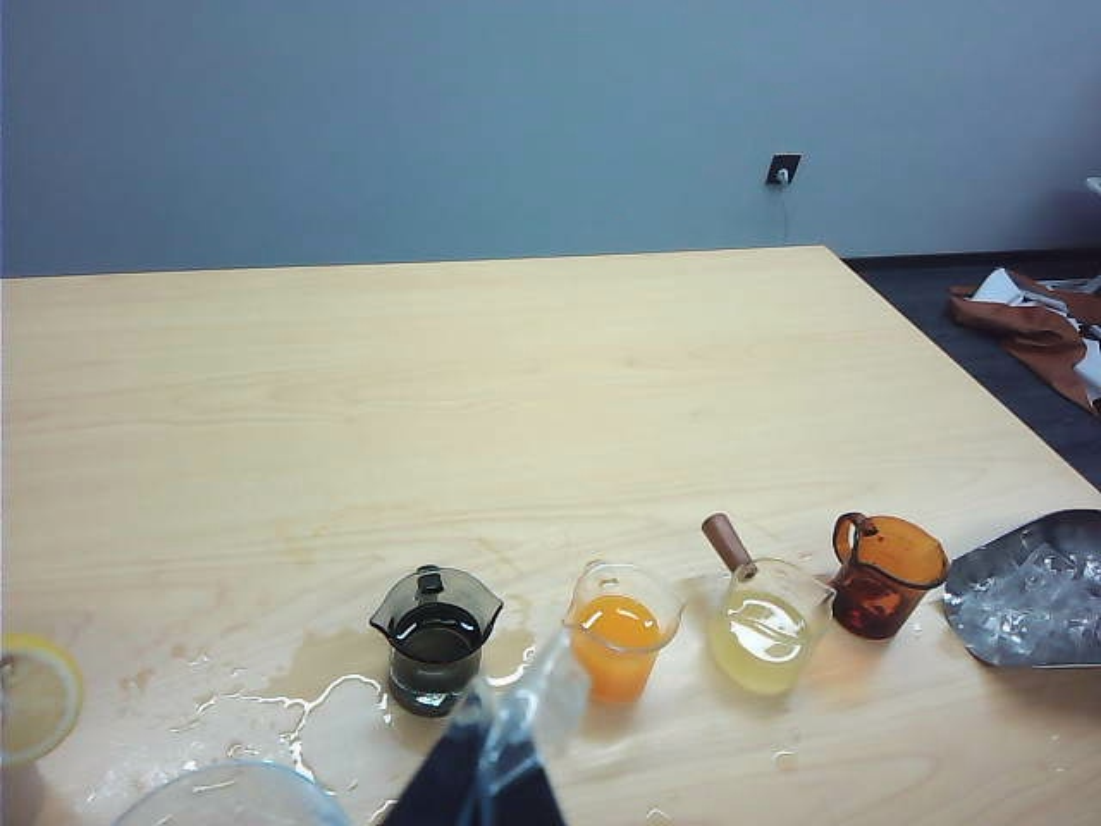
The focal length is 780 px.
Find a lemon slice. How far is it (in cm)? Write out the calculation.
Pixel: (35, 697)
Edge pixels: (40, 638), (44, 755)
Apparent size = sqrt((44 - 40)^2 + (755 - 638)^2) = 117 px
True size: about 4.6 cm
Distance from the camera = focal length * true size / apparent size = 780 * 4.6 / 117 = 30.7 cm
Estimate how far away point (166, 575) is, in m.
0.469
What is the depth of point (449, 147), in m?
1.797
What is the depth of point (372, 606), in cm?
47.3
